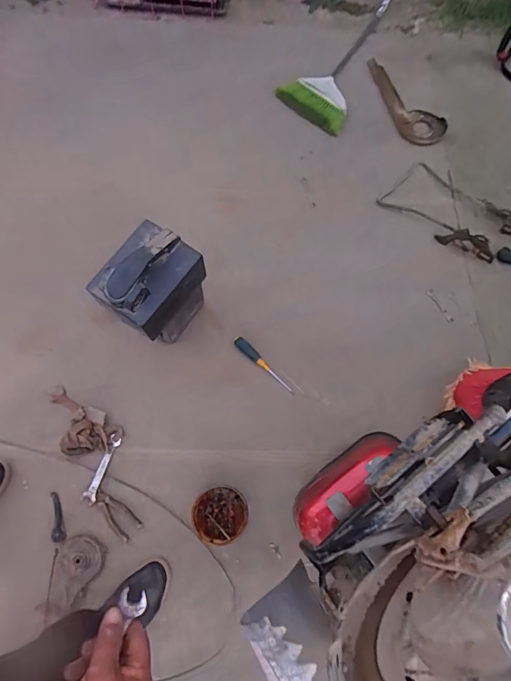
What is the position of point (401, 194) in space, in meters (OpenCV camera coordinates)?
(0.463, -0.465, 1.277)

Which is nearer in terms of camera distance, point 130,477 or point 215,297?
point 130,477

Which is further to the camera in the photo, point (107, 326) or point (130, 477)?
point (107, 326)

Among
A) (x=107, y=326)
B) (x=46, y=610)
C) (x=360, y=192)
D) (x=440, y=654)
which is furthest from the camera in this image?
(x=360, y=192)

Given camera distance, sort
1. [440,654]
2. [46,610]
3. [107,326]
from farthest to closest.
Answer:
[107,326] > [46,610] > [440,654]

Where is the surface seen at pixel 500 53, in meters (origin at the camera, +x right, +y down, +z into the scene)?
(0.814, -0.953, 1.337)

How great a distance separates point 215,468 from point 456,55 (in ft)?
5.151

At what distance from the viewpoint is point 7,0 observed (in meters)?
1.666

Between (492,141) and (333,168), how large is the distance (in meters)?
0.517

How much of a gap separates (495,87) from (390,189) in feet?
1.688

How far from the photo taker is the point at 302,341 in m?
1.183

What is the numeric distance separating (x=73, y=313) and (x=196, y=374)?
1.319 feet

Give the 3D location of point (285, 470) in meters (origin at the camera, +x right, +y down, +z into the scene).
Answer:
(0.078, 0.338, 1.042)

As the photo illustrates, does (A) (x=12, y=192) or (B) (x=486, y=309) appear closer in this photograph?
(B) (x=486, y=309)

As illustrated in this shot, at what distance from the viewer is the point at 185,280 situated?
0.884 metres

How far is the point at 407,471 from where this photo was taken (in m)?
0.542

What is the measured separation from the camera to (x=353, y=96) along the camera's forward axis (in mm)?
1327

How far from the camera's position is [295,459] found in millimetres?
1050

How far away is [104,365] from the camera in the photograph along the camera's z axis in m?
1.129

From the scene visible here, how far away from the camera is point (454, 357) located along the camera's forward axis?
1.108 m

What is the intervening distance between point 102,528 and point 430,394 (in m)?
0.906

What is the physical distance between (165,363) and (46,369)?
32.8 cm

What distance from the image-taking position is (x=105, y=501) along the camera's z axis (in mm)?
1000
